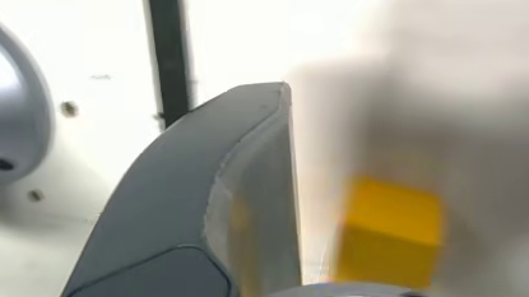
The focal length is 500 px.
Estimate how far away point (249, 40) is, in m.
0.22
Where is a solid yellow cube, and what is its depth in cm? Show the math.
Position in the image: (391, 228)
Endpoints: (343, 226), (438, 250)
Span in the image = sqrt((438 - 343)^2 + (250 - 226)^2) = 98 px
Real span: about 3.8 cm
Depth = focal length * real span / span in the image = 500 * 3.8 / 98 = 19.4 cm
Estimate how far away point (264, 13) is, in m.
0.21
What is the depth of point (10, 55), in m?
0.25
